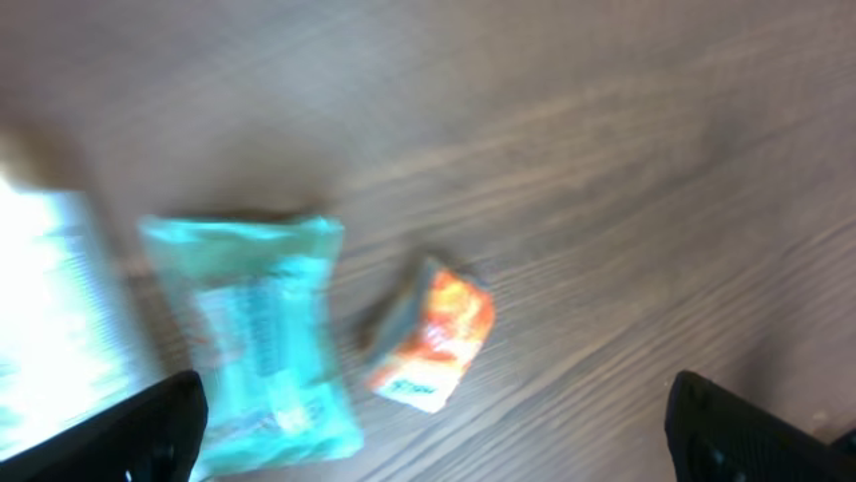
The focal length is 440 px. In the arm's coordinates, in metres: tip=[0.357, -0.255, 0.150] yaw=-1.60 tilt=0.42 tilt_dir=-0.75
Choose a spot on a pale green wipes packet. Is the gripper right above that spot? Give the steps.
Pale green wipes packet: at (245, 272)
Going straight down, the gripper lands at: (348, 263)
Offset right in the image ≈ -0.051 m
Offset up in the image ≈ 0.003 m
Image right, in the arm's axes = (cos(yaw), sin(yaw)) = (cos(-1.60), sin(-1.60)) = (-0.029, -1.000)
Image up, in the arm's axes = (-sin(yaw), cos(yaw)) = (1.000, -0.029)
Move = offset right × image right + offset up × image up = -0.051 × (-0.029, -1.000) + 0.003 × (1.000, -0.029) = (0.004, 0.051) m
Goal = tip + move = (0.357, -0.255) + (0.004, 0.051) = (0.361, -0.204) m
Length of the move = √(0.004² + 0.051²) = 0.051 m
Lined up (within 0.02 m)? 0.051 ≥ 0.02, so no
